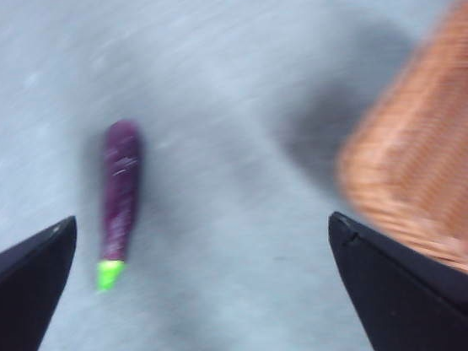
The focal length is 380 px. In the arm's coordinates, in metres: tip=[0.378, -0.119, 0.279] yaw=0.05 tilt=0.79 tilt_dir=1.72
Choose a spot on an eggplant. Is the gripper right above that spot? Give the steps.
Eggplant: at (120, 191)
Spot straight below the gripper: (233, 288)
Error right in the picture ≈ -0.109 m
Error up in the picture ≈ 0.089 m
Picture right, in the arm's axes = (cos(yaw), sin(yaw)) = (cos(0.05), sin(0.05)) = (0.999, 0.050)
Picture up, in the arm's axes = (-sin(yaw), cos(yaw)) = (-0.050, 0.999)
Move = error right × picture right + error up × picture up = -0.109 × (0.999, 0.050) + 0.089 × (-0.050, 0.999) = (-0.113, 0.083) m
Goal = tip + move = (0.378, -0.119) + (-0.113, 0.083) = (0.265, -0.036) m
Length of the move = √((-0.113)² + 0.083²) = 0.140 m
Lined up (within 0.02 m)? 0.140 ≥ 0.02, so no
